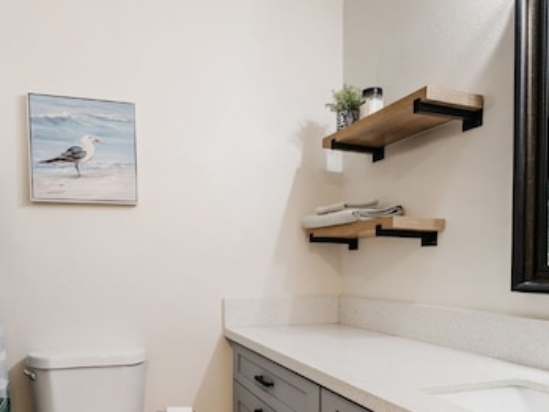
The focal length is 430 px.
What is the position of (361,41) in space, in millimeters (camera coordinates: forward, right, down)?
(2120, 372, -730)

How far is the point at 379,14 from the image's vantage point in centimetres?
201

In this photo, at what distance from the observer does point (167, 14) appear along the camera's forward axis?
1924mm

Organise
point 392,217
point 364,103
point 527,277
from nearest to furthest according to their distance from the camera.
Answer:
1. point 527,277
2. point 392,217
3. point 364,103

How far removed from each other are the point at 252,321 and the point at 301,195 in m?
0.64

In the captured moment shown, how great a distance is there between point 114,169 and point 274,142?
75 cm

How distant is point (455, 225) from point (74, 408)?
151cm

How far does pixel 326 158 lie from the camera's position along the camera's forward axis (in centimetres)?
216

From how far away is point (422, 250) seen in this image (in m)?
1.67

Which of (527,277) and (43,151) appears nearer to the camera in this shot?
(527,277)

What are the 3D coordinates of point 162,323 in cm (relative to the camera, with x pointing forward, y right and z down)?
(177, -49, 51)

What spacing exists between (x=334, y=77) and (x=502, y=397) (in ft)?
5.24

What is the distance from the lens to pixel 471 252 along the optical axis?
148 centimetres

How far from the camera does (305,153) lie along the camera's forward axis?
213 cm

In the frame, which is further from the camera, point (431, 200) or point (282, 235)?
point (282, 235)

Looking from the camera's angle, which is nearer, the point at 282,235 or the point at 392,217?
the point at 392,217

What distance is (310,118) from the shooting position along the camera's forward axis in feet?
7.07

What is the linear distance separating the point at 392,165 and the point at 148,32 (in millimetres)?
1176

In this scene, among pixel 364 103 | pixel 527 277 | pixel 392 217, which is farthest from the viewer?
pixel 364 103

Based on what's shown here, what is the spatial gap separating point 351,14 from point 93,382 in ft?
6.54

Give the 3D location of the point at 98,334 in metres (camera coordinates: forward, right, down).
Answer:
(1.65, -0.73, 0.53)

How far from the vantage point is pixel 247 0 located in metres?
2.07

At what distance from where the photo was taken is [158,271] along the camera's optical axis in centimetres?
178
